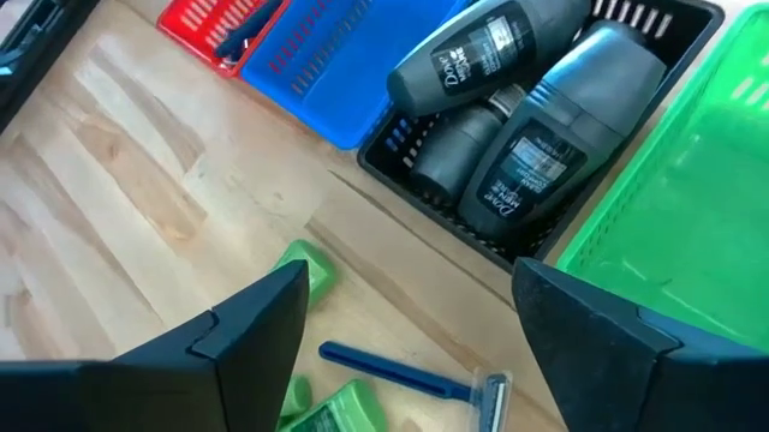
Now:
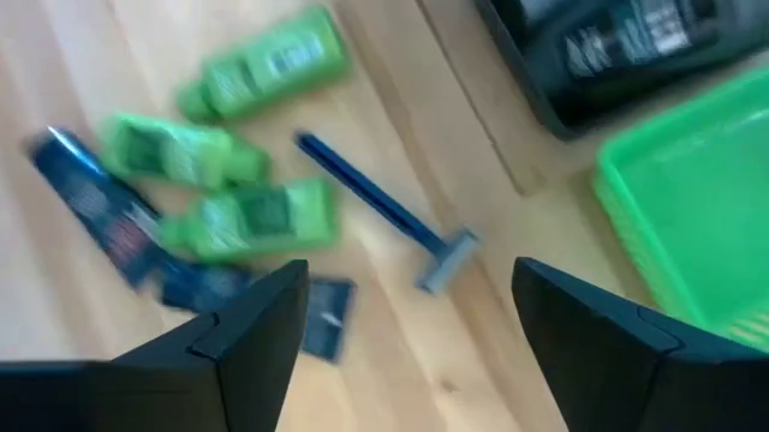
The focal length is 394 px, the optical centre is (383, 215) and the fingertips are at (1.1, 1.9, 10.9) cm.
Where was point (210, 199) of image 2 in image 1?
out of view
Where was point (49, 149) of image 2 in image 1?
out of view
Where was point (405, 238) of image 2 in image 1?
[445, 402]
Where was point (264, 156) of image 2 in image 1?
[304, 380]
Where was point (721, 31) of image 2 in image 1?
[585, 151]
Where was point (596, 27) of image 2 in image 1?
[499, 180]
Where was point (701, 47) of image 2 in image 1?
[577, 165]
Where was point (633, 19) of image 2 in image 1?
[521, 167]
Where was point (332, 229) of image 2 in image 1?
[379, 425]
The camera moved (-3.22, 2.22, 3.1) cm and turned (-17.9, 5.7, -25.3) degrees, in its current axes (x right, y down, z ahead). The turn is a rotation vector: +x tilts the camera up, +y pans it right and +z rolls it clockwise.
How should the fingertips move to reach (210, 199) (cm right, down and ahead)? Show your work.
In image 1: out of view, so can't triangulate
Depth by eye ≈ 21.1 cm
Right of the camera = (x - centre x) * depth / focal length = (210 - 383) * 21.1 / 394 = -9.3 cm
Down from the camera = (y - centre y) * depth / focal length = (199 - 215) * 21.1 / 394 = -0.9 cm
Offset = (right, down, depth) - fingertips = (-9.3, -0.9, 21.1) - (1.1, 1.9, 10.9) = (-10.4, -2.8, 10.2) cm
Would the fingertips close on that exact spot? no
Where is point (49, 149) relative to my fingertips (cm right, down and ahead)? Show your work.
In image 1: out of view, so can't triangulate
Depth by eye ≈ 22.9 cm
Right of the camera ≈ -19.7 cm
Down from the camera ≈ -3.9 cm
Offset = (right, down, depth) - fingertips = (-19.7, -3.9, 22.9) - (1.1, 1.9, 10.9) = (-20.8, -5.8, 12.0) cm
Would the fingertips close on that exact spot? no
